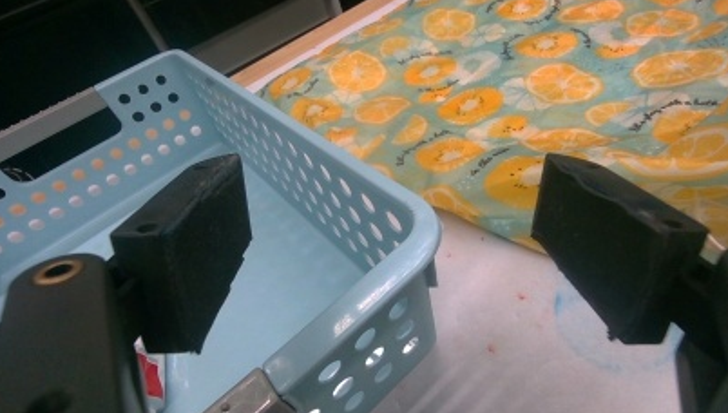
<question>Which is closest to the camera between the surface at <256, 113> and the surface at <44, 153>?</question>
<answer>the surface at <256, 113></answer>
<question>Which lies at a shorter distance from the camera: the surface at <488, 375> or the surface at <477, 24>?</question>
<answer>the surface at <488, 375></answer>
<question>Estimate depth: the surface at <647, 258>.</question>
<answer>around 0.071 meters</answer>
